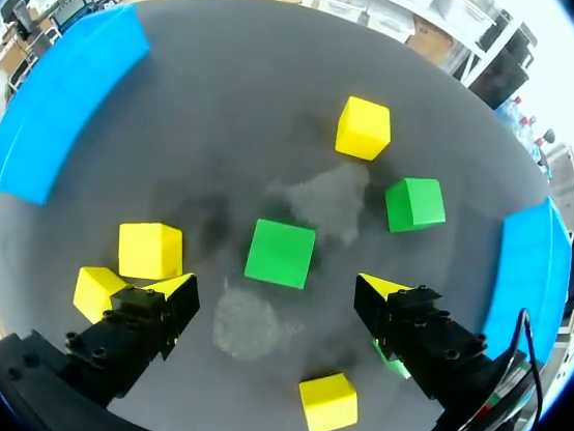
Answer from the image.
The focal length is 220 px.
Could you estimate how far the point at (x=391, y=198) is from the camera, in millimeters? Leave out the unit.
132
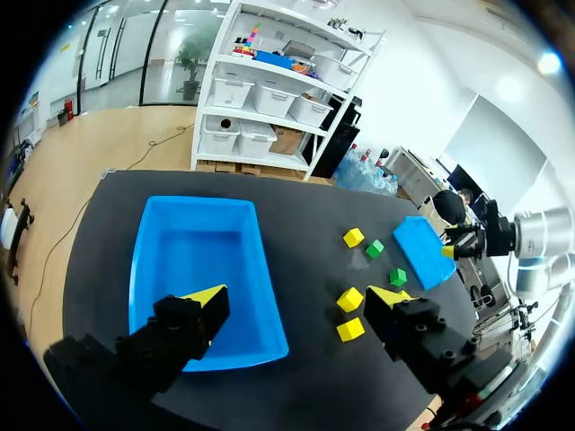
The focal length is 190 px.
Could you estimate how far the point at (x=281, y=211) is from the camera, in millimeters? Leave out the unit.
411
